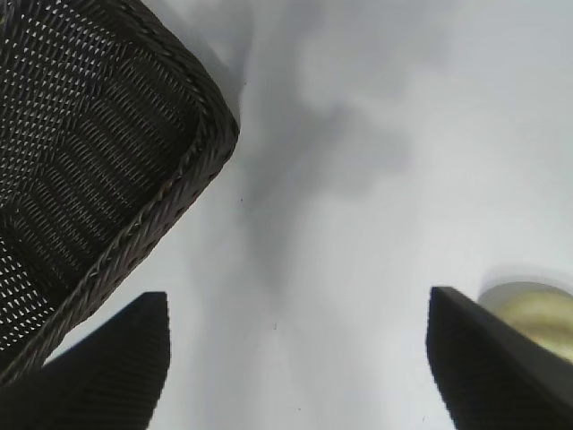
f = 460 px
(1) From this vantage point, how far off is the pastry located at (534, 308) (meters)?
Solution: Approximately 0.262 meters.
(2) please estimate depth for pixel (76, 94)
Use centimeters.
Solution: Approximately 36.8 centimeters.
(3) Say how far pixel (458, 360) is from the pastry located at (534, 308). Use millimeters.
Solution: Approximately 191 millimeters.
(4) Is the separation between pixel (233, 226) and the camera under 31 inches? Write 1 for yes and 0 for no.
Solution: 1
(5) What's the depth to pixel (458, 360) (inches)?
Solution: Approximately 4.0 inches.
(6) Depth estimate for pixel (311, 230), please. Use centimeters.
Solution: Approximately 32.0 centimeters.
